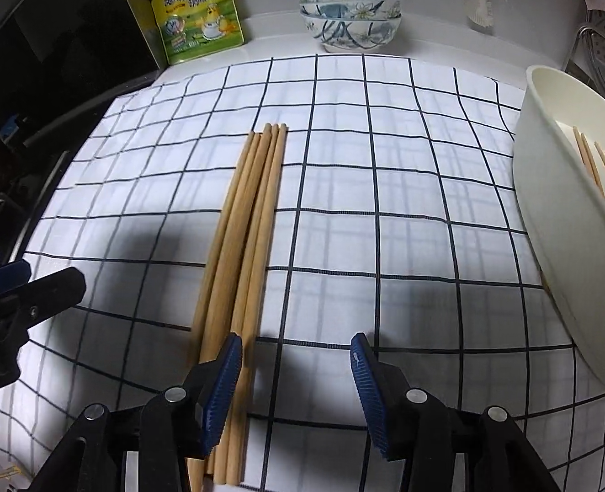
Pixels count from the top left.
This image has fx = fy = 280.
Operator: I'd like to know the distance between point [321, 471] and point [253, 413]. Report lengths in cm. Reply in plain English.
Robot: The distance is about 4.5 centimeters.
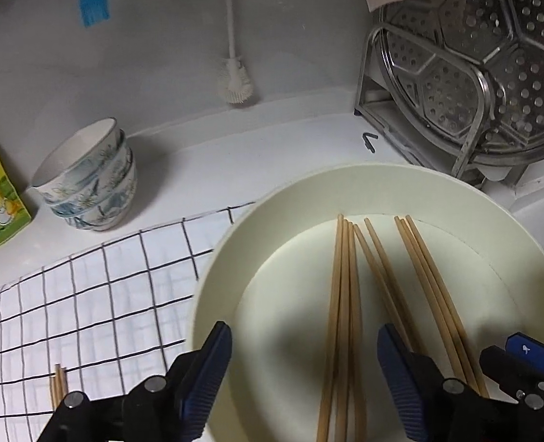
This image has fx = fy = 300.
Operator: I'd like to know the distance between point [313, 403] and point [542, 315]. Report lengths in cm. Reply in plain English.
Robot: The distance is about 21.6 centimeters.
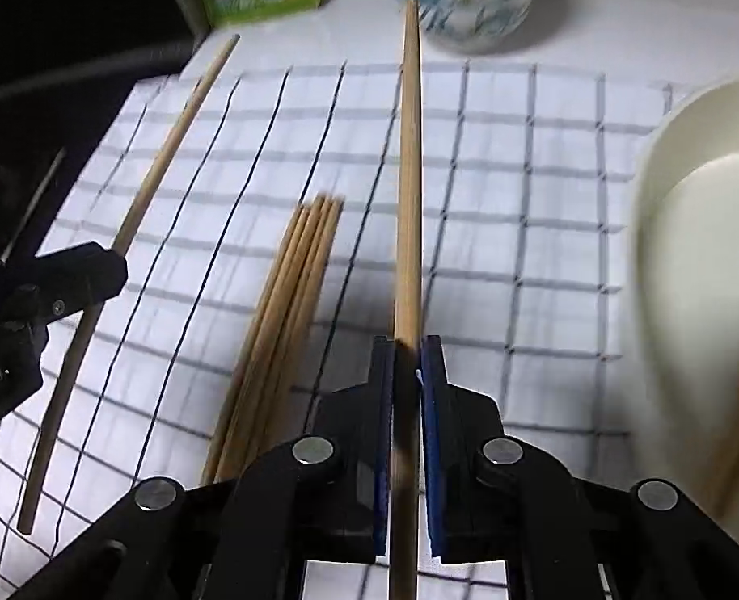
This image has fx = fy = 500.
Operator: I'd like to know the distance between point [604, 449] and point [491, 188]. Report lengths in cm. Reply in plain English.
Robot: The distance is about 16.7 centimeters.
